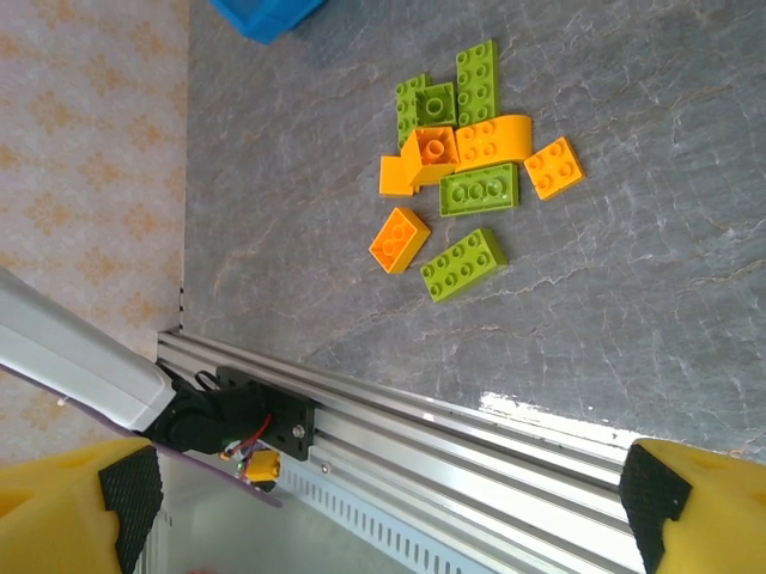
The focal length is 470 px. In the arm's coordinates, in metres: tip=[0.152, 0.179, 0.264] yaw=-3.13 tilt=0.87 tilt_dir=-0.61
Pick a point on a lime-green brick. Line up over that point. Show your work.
Lime-green brick: pixel (476, 62)
Going straight down, the gripper lands at: (682, 344)
Offset right in the image ≈ -0.132 m
Offset up in the image ≈ 0.207 m
Image right, in the arm's axes = (cos(yaw), sin(yaw)) = (cos(-3.13), sin(-3.13)) = (-1.000, -0.012)
Image up, in the arm's axes = (-sin(yaw), cos(yaw)) = (0.012, -1.000)
Move = offset right × image right + offset up × image up = -0.132 × (-1.000, -0.012) + 0.207 × (0.012, -1.000) = (0.134, -0.205) m
Goal = tip + move = (0.152, 0.179) + (0.134, -0.205) = (0.286, -0.026) m
Distance to move = √(0.134² + (-0.205)²) = 0.245 m
Lined up before the move (within 0.02 m)? 0.245 ≥ 0.02, so no
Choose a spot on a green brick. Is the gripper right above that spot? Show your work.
Green brick: pixel (474, 257)
Going straight down, the gripper lands at: (682, 344)
Offset right in the image ≈ -0.130 m
Offset up in the image ≈ 0.057 m
Image right, in the arm's axes = (cos(yaw), sin(yaw)) = (cos(-3.13), sin(-3.13)) = (-1.000, -0.012)
Image up, in the arm's axes = (-sin(yaw), cos(yaw)) = (0.012, -1.000)
Move = offset right × image right + offset up × image up = -0.130 × (-1.000, -0.012) + 0.057 × (0.012, -1.000) = (0.131, -0.055) m
Goal = tip + move = (0.152, 0.179) + (0.131, -0.055) = (0.283, 0.124) m
Distance to move = √(0.131² + (-0.055)²) = 0.142 m
Lined up (within 0.02 m)? 0.142 ≥ 0.02, so no
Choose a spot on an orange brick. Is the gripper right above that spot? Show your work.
Orange brick: pixel (402, 236)
Going straight down, the gripper lands at: (682, 344)
Offset right in the image ≈ -0.197 m
Offset up in the image ≈ 0.077 m
Image right, in the arm's axes = (cos(yaw), sin(yaw)) = (cos(-3.13), sin(-3.13)) = (-1.000, -0.012)
Image up, in the arm's axes = (-sin(yaw), cos(yaw)) = (0.012, -1.000)
Move = offset right × image right + offset up × image up = -0.197 × (-1.000, -0.012) + 0.077 × (0.012, -1.000) = (0.198, -0.075) m
Goal = tip + move = (0.152, 0.179) + (0.198, -0.075) = (0.350, 0.104) m
Distance to move = √(0.198² + (-0.075)²) = 0.212 m
Lined up (within 0.02 m)? 0.212 ≥ 0.02, so no
